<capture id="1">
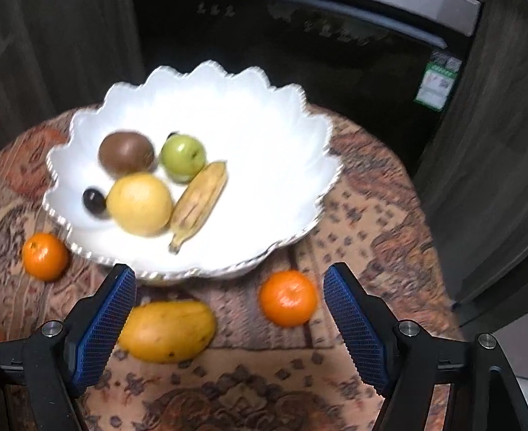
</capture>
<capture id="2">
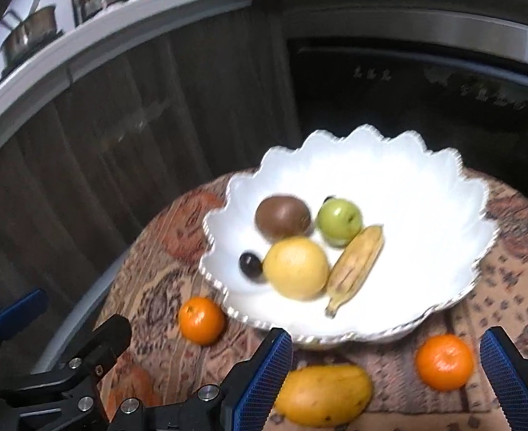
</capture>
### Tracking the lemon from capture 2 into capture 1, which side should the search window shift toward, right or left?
left

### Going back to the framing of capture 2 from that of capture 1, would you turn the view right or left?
left

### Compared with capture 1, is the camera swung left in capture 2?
yes

